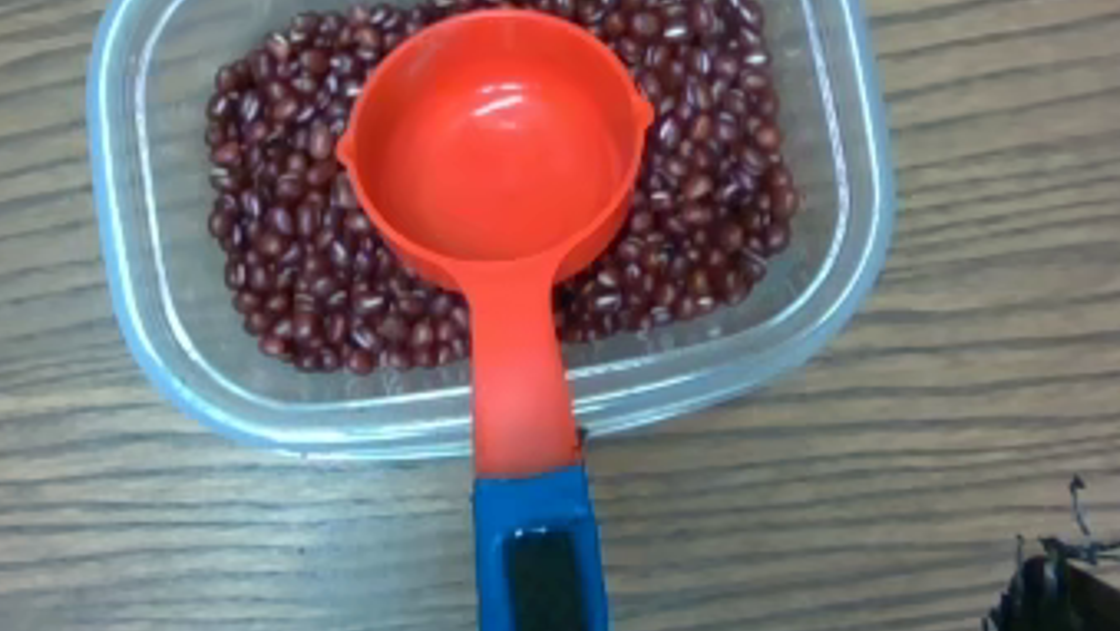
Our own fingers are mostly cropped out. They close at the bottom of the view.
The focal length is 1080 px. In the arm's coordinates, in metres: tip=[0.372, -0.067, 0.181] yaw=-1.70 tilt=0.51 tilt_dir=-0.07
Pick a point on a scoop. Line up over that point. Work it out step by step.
Scoop: pixel (497, 170)
Where the gripper would land: (499, 452)
Offset right in the picture ≈ -0.002 m
Offset up in the picture ≈ 0.059 m
Picture right, in the arm's axes = (cos(yaw), sin(yaw)) = (cos(-1.70), sin(-1.70)) = (-0.129, -0.992)
Picture up, in the arm's axes = (-sin(yaw), cos(yaw)) = (0.992, -0.129)
Move = offset right × picture right + offset up × picture up = -0.002 × (-0.129, -0.992) + 0.059 × (0.992, -0.129) = (0.059, -0.006) m
Goal = tip + move = (0.372, -0.067) + (0.059, -0.006) = (0.431, -0.073) m
Length of the move = √(0.059² + (-0.006)²) = 0.059 m
Lined up before the move (within 0.02 m)? 0.059 ≥ 0.02, so no
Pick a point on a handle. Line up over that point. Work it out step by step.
Handle: pixel (540, 599)
Where the gripper would land: (499, 452)
Offset right in the picture ≈ 0.007 m
Offset up in the picture ≈ -0.024 m
Picture right, in the arm's axes = (cos(yaw), sin(yaw)) = (cos(-1.70), sin(-1.70)) = (-0.129, -0.992)
Picture up, in the arm's axes = (-sin(yaw), cos(yaw)) = (0.992, -0.129)
Move = offset right × picture right + offset up × picture up = 0.007 × (-0.129, -0.992) + (-0.024) × (0.992, -0.129) = (-0.025, -0.004) m
Goal = tip + move = (0.372, -0.067) + (-0.025, -0.004) = (0.347, -0.071) m
Length of the move = √((-0.025)² + (-0.004)²) = 0.025 m
Lined up before the move (within 0.02 m)? 0.025 ≥ 0.02, so no
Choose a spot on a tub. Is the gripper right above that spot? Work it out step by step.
Tub: pixel (837, 57)
Where the gripper would land: (499, 452)
Offset right in the picture ≈ 0.067 m
Offset up in the picture ≈ 0.077 m
Picture right, in the arm's axes = (cos(yaw), sin(yaw)) = (cos(-1.70), sin(-1.70)) = (-0.129, -0.992)
Picture up, in the arm's axes = (-sin(yaw), cos(yaw)) = (0.992, -0.129)
Move = offset right × picture right + offset up × picture up = 0.067 × (-0.129, -0.992) + 0.077 × (0.992, -0.129) = (0.068, -0.076) m
Goal = tip + move = (0.372, -0.067) + (0.068, -0.076) = (0.440, -0.143) m
Length of the move = √(0.068² + (-0.076)²) = 0.102 m
Lined up (within 0.02 m)? 0.102 ≥ 0.02, so no
